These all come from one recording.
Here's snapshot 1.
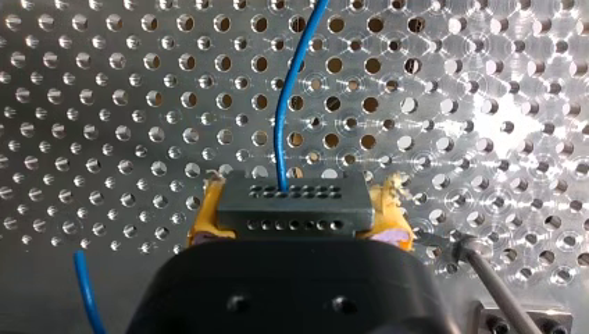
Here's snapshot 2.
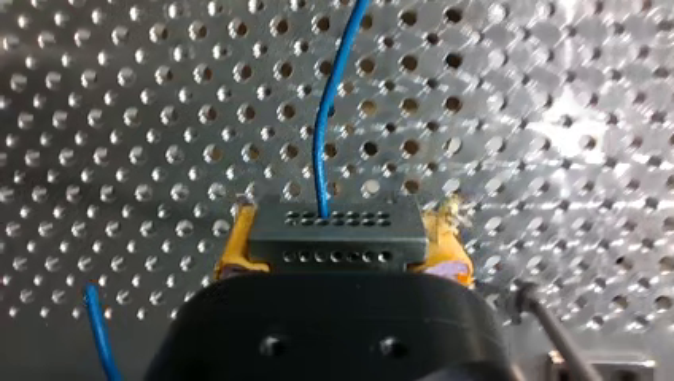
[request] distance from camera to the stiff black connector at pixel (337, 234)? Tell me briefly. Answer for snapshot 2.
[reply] The stiff black connector at pixel (337, 234) appears at a camera distance of 11.3 centimetres.
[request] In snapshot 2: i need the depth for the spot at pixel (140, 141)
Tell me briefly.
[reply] The depth of the spot at pixel (140, 141) is 25.0 centimetres.
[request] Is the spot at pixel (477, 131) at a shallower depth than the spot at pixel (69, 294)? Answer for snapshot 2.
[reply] yes
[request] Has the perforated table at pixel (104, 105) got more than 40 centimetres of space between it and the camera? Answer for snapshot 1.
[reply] no
